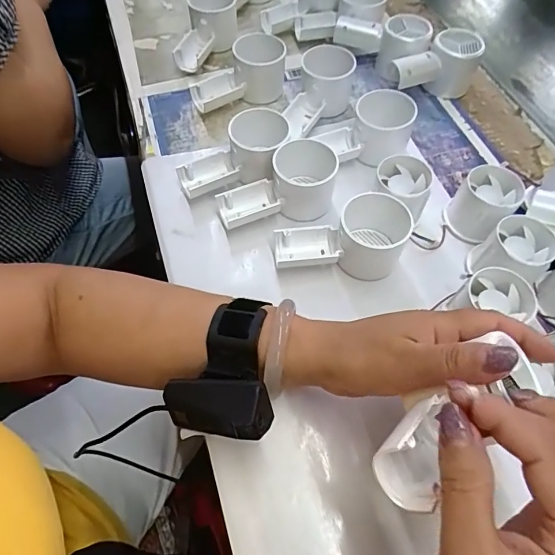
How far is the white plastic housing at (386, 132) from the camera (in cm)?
44.0
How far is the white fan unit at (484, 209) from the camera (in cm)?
39.8
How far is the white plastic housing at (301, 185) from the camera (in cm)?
40.3
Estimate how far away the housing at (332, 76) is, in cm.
47.8
